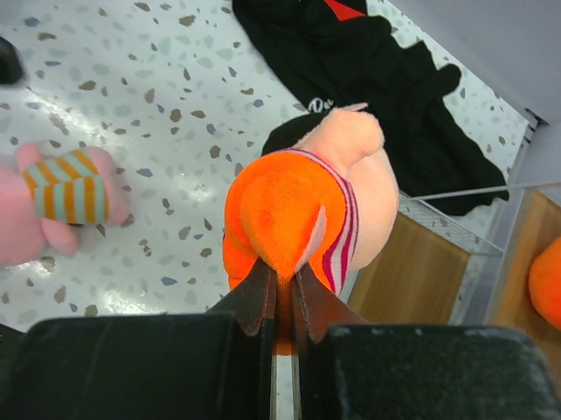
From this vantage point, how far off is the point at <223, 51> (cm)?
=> Around 49.4 cm
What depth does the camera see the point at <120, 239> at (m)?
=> Around 0.436 m
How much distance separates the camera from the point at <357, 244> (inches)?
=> Around 6.7 in
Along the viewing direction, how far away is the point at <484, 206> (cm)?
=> Around 63.2 cm
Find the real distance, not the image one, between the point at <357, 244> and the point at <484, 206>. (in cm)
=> Around 56.9 cm
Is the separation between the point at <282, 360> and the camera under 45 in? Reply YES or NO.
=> YES
